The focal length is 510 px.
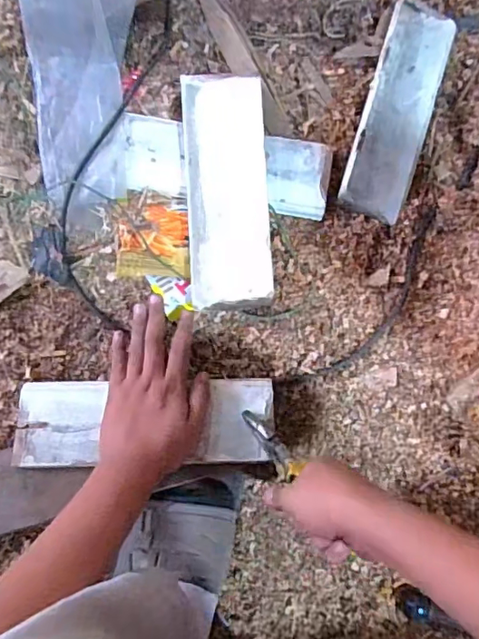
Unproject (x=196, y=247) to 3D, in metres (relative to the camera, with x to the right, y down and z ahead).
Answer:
(-0.049, -0.082, 0.579)

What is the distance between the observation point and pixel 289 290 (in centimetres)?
60.1

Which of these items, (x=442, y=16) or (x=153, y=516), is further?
(x=442, y=16)

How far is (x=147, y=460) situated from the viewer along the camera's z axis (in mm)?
488

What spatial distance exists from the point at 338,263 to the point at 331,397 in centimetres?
15.9

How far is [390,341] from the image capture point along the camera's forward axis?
1.991ft

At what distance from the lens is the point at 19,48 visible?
1.980 ft

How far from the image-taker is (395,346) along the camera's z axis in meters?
0.607

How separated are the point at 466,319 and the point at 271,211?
10.20 inches

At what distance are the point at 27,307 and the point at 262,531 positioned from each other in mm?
383

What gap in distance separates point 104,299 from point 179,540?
0.280 m

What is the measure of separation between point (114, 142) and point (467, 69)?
469mm

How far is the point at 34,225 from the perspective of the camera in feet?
1.947

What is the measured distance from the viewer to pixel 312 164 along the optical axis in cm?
60.3

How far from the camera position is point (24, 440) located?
537 millimetres

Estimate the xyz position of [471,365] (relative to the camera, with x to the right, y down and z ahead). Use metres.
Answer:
(0.262, 0.052, 0.580)

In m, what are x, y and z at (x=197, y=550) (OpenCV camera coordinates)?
(-0.045, 0.247, 0.549)

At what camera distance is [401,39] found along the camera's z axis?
2.047ft

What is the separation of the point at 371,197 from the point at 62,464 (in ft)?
1.515

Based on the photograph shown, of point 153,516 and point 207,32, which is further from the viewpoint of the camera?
point 207,32

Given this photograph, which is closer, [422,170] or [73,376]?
[73,376]
